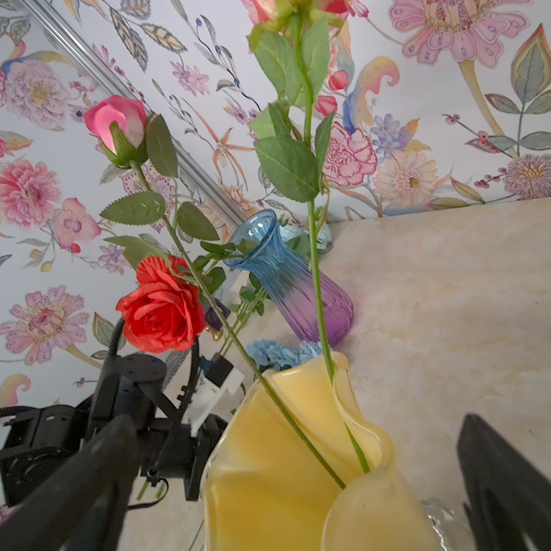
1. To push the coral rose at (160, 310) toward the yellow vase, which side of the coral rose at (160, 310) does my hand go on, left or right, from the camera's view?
Left.
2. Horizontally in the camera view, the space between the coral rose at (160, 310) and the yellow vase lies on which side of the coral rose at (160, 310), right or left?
Right.
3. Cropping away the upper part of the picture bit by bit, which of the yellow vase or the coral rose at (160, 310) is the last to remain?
The yellow vase.
